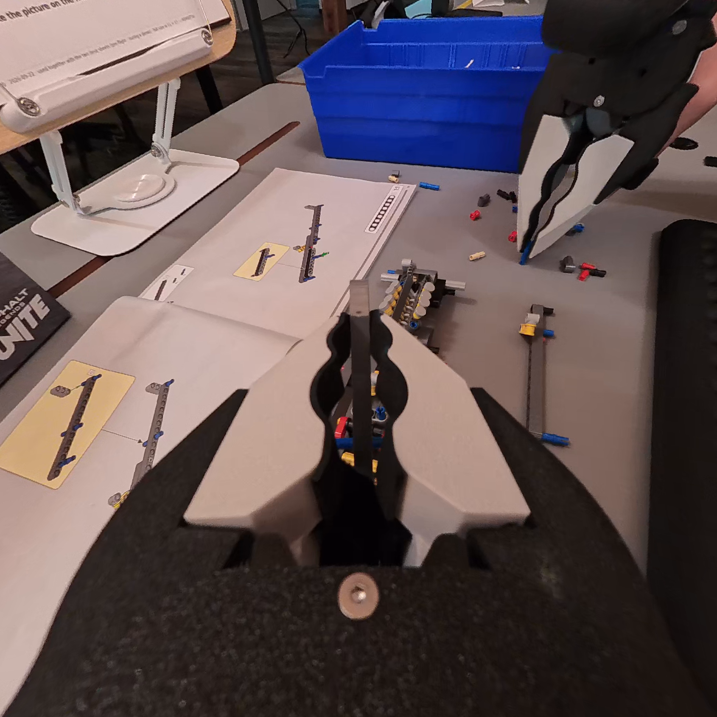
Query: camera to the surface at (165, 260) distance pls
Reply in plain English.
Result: The camera is 0.361 m from the surface at (165, 260).
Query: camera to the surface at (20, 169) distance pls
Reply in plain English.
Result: The camera is 2.080 m from the surface at (20, 169).
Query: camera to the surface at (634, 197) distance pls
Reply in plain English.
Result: The camera is 0.357 m from the surface at (634, 197).
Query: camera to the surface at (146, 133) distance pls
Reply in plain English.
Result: The camera is 2.379 m from the surface at (146, 133).
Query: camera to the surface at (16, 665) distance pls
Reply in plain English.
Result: The camera is 0.171 m from the surface at (16, 665).
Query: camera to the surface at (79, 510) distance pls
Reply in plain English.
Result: The camera is 0.211 m from the surface at (79, 510).
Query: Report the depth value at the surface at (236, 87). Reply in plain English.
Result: Roughly 2.879 m from the viewpoint.
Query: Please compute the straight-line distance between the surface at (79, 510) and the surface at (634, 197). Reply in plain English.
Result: approx 0.553 m
